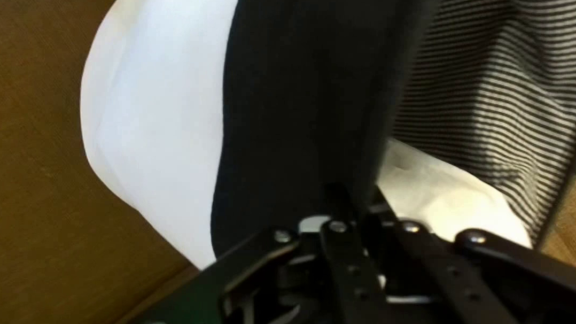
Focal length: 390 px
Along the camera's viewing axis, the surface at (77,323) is 0.731 m out.
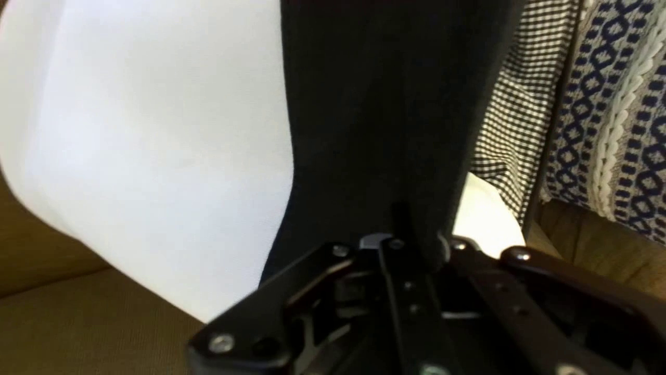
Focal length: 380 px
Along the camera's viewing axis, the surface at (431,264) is 0.130 m out.
